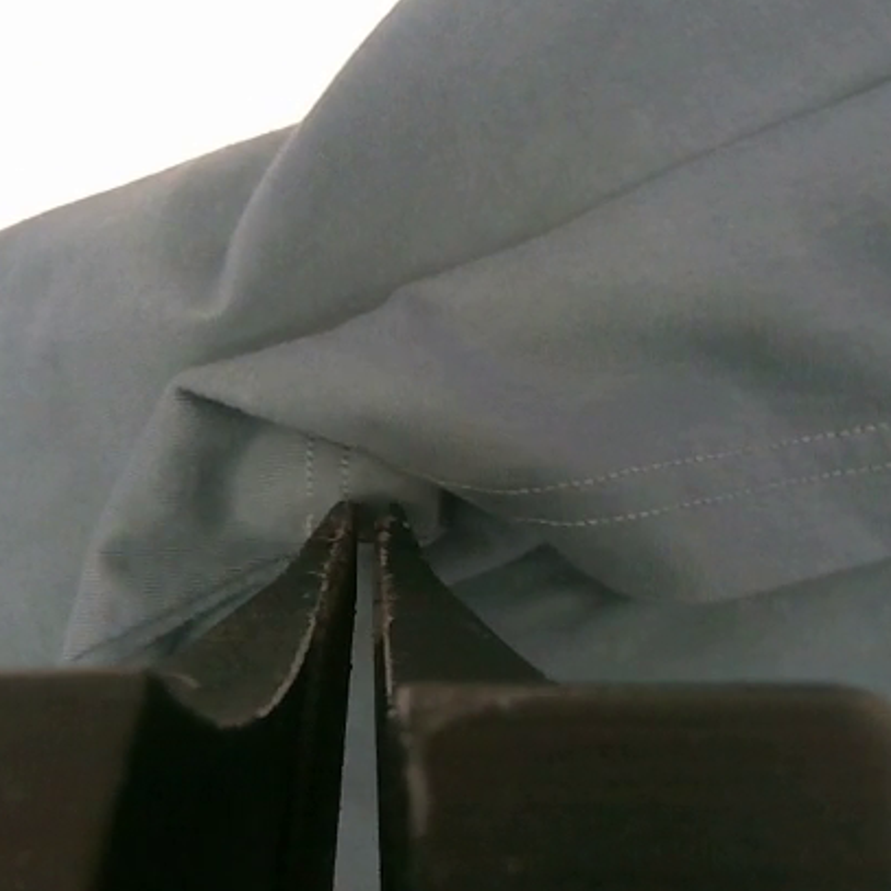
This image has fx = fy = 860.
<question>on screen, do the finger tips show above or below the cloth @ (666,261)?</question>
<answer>Below.</answer>
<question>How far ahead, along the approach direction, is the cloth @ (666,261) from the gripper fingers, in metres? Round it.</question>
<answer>0.02m.</answer>
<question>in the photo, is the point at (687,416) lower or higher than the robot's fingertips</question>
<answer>Higher.</answer>
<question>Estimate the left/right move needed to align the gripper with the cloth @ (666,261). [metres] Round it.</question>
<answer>Right 0.05m.</answer>
